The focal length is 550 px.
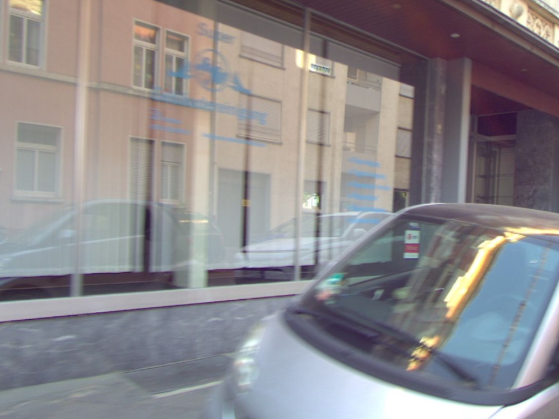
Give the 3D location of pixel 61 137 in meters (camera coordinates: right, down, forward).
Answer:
(-1.75, -0.56, 4.66)

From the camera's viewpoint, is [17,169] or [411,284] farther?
[17,169]

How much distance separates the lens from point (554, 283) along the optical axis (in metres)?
3.00

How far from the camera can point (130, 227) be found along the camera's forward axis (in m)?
5.06

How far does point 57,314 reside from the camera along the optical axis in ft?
13.6

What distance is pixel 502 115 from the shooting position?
10308mm

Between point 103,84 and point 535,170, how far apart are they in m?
7.78

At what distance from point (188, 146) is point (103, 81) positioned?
875 millimetres

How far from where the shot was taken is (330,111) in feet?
21.9

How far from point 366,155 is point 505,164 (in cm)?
612

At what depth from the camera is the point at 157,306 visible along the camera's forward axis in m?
4.68

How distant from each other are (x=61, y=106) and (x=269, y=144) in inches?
86.1

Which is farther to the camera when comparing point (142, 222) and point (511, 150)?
point (511, 150)

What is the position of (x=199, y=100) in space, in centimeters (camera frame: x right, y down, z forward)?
(-68, -92, 492)

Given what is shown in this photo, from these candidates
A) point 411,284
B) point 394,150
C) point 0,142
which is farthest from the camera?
point 394,150

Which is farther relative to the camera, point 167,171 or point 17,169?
point 167,171

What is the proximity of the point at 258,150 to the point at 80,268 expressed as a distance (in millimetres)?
2156

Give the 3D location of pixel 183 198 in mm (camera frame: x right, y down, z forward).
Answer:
(-874, -96, 5234)

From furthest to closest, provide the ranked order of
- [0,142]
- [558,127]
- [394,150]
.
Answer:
[558,127]
[394,150]
[0,142]

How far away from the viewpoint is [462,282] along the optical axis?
11.4 ft

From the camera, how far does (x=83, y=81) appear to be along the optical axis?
430 centimetres

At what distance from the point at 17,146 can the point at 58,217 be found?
61 centimetres

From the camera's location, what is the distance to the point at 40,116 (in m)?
4.59
